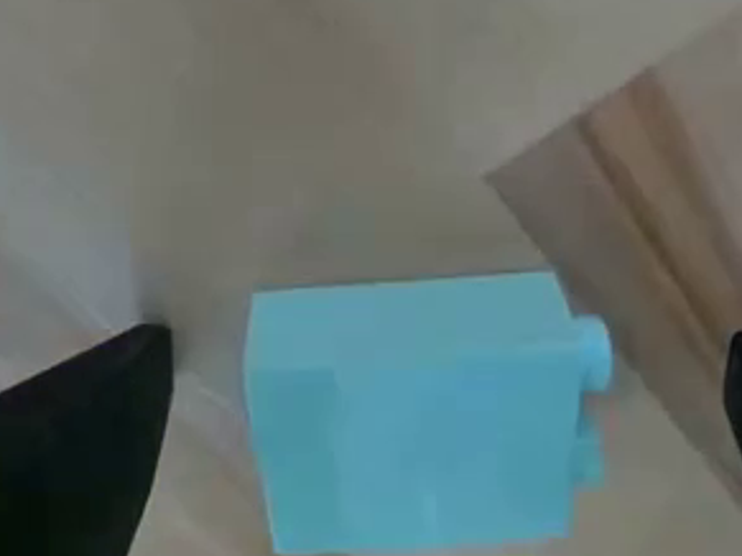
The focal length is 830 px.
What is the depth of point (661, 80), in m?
0.093
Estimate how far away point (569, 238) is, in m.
0.103
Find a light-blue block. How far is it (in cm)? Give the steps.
Pixel: (421, 378)
Edge pixels: (251, 426), (579, 403)
Size in pixels = sqrt((579 - 251)^2 + (426 - 403)^2) = 329 px
True size ≈ 3.9 cm
Depth = focal length * true size / size in pixels = 830 * 3.9 / 329 = 9.8 cm
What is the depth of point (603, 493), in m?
0.126
